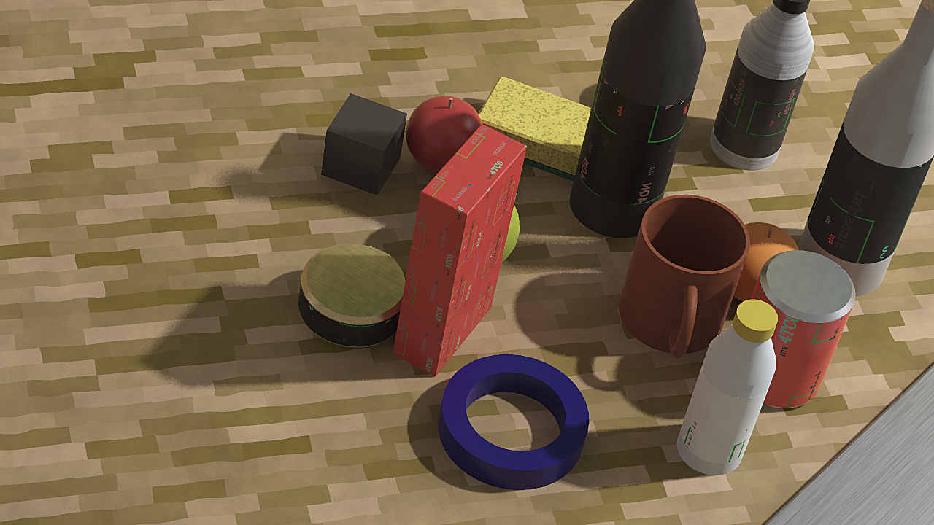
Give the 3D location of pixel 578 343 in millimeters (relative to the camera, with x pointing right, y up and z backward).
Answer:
(88, -64, -1661)

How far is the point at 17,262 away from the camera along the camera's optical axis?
1.639 meters

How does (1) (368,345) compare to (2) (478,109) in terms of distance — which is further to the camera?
(2) (478,109)

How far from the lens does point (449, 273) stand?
1.535 metres

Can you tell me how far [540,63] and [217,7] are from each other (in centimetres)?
29.4

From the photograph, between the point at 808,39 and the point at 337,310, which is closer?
the point at 337,310

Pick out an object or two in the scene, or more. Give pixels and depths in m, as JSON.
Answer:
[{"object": "mug", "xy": [676, 292], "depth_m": 1.619}, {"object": "bottle", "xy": [730, 391], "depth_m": 1.519}]

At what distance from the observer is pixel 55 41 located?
1.818 metres

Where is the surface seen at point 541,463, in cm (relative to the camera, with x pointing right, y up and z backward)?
(5.5, -14.8, -154.2)

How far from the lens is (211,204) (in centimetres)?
171.0

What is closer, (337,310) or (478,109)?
(337,310)

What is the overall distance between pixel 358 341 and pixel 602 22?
478 millimetres

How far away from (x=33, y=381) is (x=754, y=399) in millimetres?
534

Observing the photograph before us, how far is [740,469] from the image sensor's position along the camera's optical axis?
1595 millimetres

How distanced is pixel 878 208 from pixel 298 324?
468 millimetres

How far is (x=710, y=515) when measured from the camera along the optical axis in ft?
5.123

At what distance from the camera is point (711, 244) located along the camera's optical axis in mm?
1684

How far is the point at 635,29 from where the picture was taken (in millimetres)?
1611
